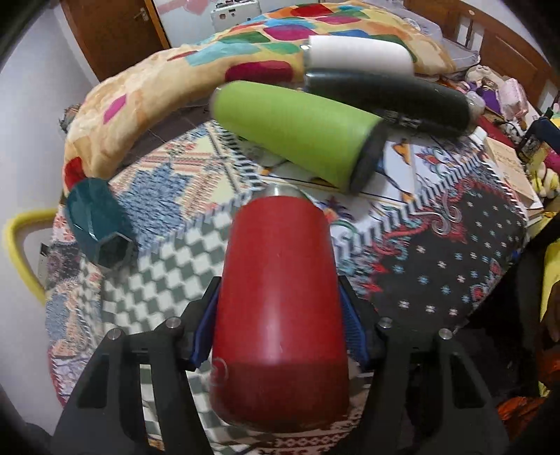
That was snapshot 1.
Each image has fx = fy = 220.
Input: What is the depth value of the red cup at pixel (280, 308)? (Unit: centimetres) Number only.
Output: 7
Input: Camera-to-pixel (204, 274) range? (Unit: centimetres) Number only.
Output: 16
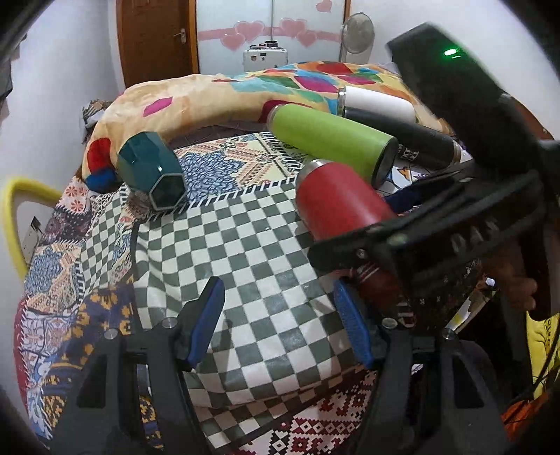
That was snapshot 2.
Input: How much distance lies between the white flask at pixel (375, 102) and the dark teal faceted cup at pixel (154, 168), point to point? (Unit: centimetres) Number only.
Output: 33
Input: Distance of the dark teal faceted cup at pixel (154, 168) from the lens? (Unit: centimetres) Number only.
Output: 18
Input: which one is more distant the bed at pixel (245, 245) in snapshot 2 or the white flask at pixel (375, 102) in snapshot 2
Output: white flask
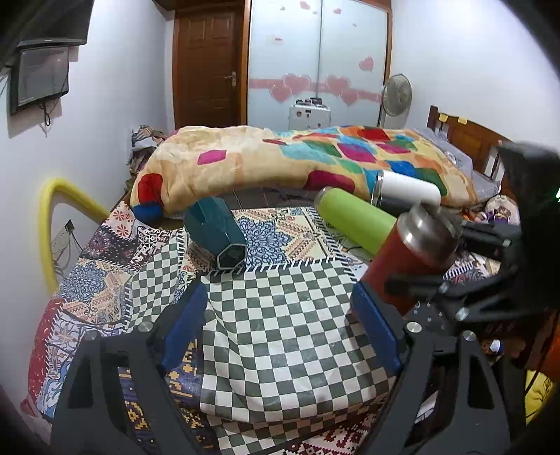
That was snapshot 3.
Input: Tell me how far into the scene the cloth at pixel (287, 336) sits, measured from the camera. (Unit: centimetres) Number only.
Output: 20
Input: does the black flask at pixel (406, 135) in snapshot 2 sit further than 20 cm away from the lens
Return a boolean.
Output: True
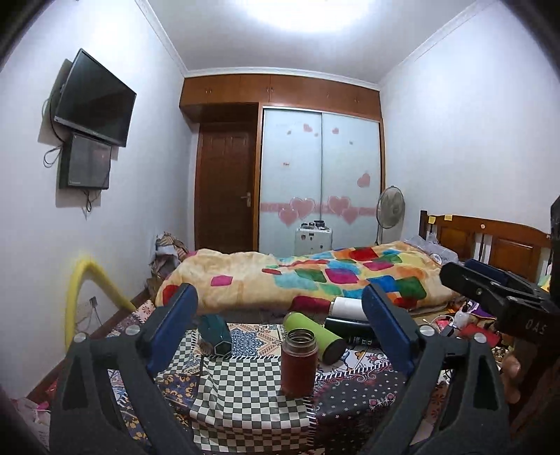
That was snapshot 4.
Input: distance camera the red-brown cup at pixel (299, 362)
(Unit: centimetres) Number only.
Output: 27
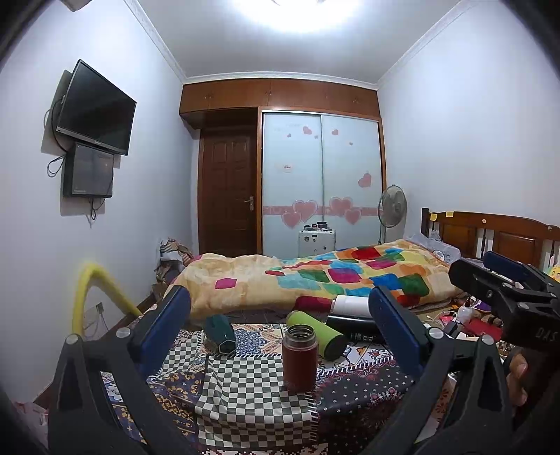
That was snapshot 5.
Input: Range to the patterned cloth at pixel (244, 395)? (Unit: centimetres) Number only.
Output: 29
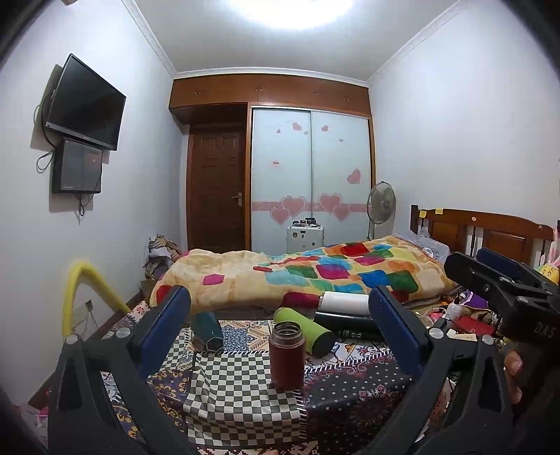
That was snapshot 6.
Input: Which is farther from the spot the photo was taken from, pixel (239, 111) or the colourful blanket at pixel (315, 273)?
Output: pixel (239, 111)
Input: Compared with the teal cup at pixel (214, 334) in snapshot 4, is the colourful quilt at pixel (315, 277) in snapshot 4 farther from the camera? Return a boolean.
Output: True
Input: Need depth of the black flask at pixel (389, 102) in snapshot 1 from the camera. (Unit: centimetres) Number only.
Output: 17
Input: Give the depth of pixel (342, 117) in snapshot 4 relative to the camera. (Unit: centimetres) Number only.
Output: 231
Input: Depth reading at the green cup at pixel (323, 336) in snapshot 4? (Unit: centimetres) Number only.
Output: 40
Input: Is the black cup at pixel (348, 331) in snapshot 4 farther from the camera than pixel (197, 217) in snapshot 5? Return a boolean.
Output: False
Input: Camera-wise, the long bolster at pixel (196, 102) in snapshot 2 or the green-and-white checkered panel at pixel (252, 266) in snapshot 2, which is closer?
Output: green-and-white checkered panel
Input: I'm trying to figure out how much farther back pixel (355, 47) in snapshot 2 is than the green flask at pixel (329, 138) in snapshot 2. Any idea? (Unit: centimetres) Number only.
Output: 106
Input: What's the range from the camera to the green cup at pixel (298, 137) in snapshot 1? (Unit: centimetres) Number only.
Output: 15
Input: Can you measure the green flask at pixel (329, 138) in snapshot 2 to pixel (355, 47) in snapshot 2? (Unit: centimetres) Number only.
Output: 187
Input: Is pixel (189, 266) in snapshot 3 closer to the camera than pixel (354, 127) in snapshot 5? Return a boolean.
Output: True
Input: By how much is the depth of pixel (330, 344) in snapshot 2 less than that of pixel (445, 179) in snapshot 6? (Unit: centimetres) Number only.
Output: 117
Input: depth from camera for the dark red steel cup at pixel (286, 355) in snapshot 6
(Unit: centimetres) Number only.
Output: 29
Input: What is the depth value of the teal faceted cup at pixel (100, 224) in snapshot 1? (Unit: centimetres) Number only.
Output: 14
